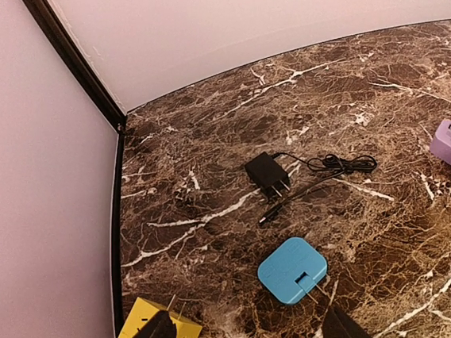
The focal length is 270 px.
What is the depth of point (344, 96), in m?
0.415
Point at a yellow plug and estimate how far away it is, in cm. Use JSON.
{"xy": [143, 310], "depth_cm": 23.8}
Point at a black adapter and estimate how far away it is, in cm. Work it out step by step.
Position in the image: (263, 170)
Edge pixels: (253, 159), (281, 189)
Apparent size = √((281 - 253)² + (189 - 159)²) = 41 px
True size ≈ 5.4 cm
Distance = focal length × true size / apparent size = 270 × 5.4 / 41 = 35.6 cm
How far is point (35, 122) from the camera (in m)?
0.312
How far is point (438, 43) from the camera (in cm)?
44.9
